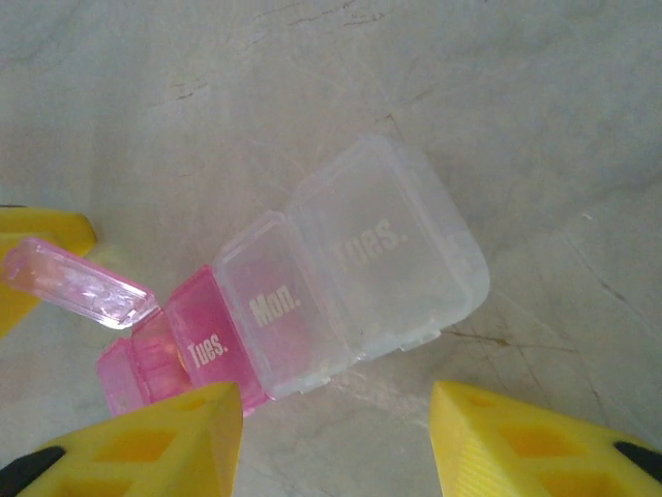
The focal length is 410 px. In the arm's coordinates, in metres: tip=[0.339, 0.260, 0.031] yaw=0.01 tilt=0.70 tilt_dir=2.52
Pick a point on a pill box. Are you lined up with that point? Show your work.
Pill box: at (207, 347)
Where the gripper would land, going straight down: (373, 376)
Gap right in the picture ≈ -0.038 m
Gap up in the picture ≈ 0.008 m
Picture right, in the arm's axes = (cos(yaw), sin(yaw)) = (cos(0.01), sin(0.01)) = (1.000, 0.010)
Picture up, in the arm's axes = (-sin(yaw), cos(yaw)) = (-0.010, 1.000)
Move = gap right × picture right + gap up × picture up = -0.038 × (1.000, 0.010) + 0.008 × (-0.010, 1.000) = (-0.038, 0.008) m
New position = tip + move = (0.339, 0.260) + (-0.038, 0.008) = (0.301, 0.268) m
Length of the move = √((-0.038)² + 0.008²) = 0.039 m
Lined up (within 0.02 m)? 0.039 ≥ 0.02, so no
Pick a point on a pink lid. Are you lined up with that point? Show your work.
Pink lid: at (79, 286)
Where the gripper would land, going straight down: (373, 376)
Gap right in the picture ≈ -0.093 m
Gap up in the picture ≈ 0.022 m
Picture right, in the arm's axes = (cos(yaw), sin(yaw)) = (cos(0.01), sin(0.01)) = (1.000, 0.010)
Picture up, in the arm's axes = (-sin(yaw), cos(yaw)) = (-0.010, 1.000)
Move = gap right × picture right + gap up × picture up = -0.093 × (1.000, 0.010) + 0.022 × (-0.010, 1.000) = (-0.093, 0.021) m
New position = tip + move = (0.339, 0.260) + (-0.093, 0.021) = (0.246, 0.281) m
Length of the move = √((-0.093)² + 0.021²) = 0.095 m
Lined up (within 0.02 m)? 0.095 ≥ 0.02, so no
